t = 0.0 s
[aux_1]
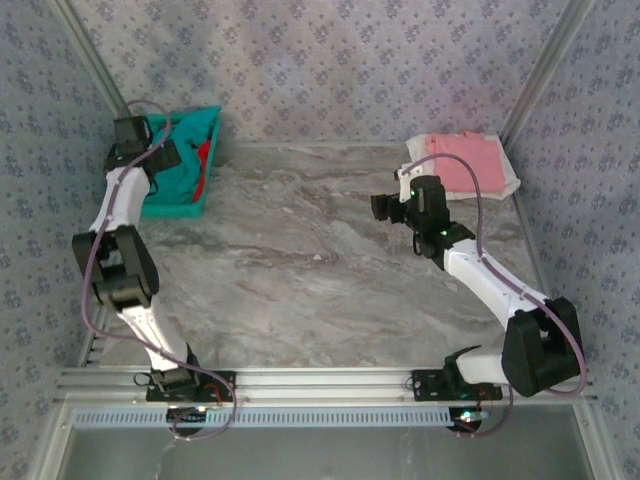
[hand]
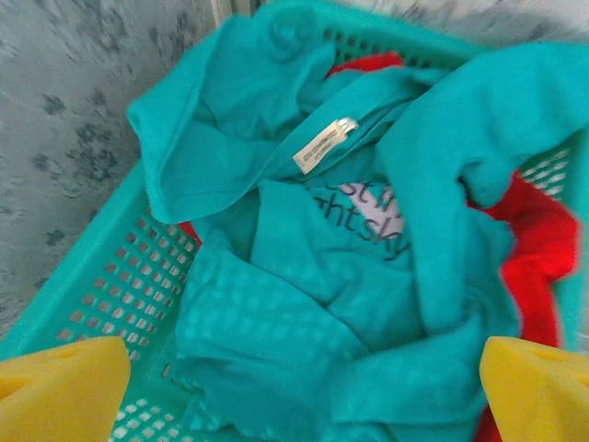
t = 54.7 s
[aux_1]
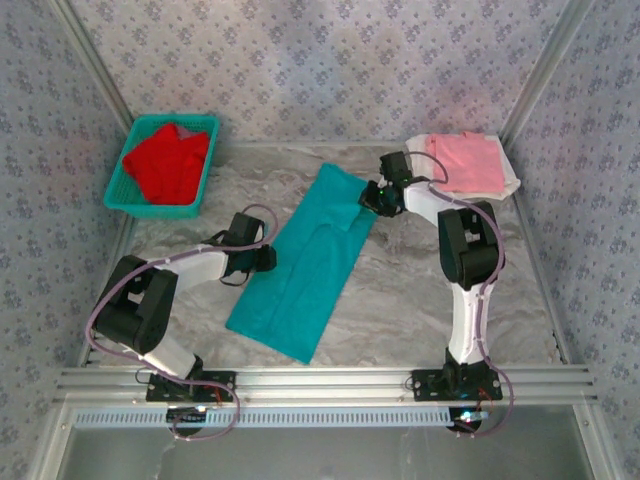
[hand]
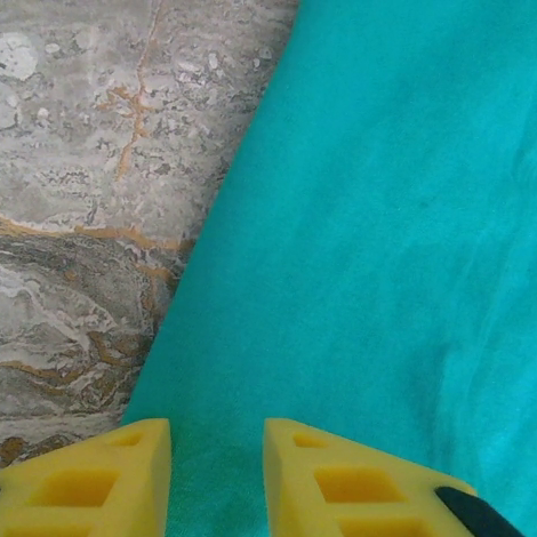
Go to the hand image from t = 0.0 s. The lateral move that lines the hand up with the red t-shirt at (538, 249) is 13cm right.
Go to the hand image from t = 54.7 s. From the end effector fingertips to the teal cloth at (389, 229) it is 6cm.
